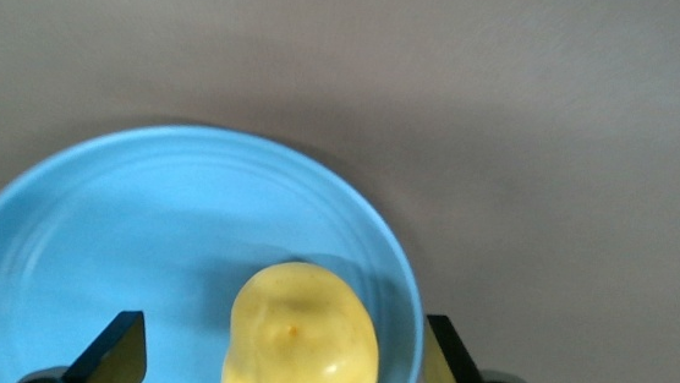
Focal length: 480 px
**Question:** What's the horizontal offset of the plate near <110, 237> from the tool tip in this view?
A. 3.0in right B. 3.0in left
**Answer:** B.

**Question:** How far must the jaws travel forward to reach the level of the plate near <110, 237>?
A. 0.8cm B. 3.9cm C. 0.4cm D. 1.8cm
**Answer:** B.

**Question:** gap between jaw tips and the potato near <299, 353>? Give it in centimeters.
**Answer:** 1.4cm

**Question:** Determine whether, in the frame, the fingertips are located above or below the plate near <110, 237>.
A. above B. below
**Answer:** B.

